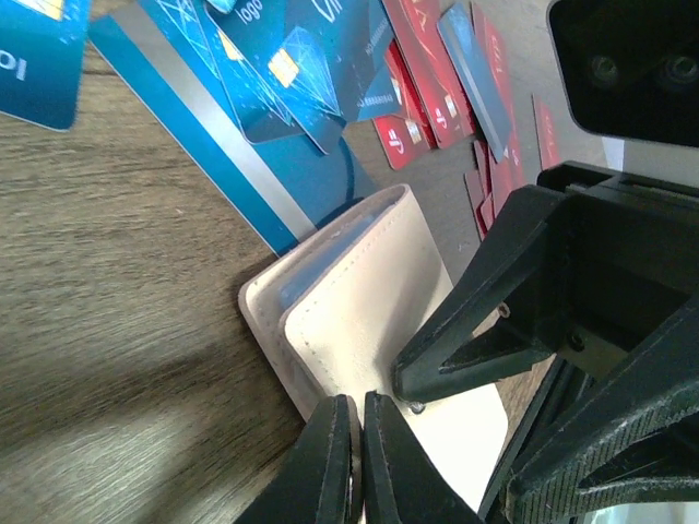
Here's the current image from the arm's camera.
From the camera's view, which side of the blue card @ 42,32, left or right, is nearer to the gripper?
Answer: Right
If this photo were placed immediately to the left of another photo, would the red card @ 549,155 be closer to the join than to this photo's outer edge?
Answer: Yes
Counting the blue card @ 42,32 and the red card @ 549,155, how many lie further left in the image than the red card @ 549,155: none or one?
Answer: One
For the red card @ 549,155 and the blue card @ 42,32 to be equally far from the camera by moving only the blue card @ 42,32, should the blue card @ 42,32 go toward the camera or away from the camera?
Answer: Away from the camera
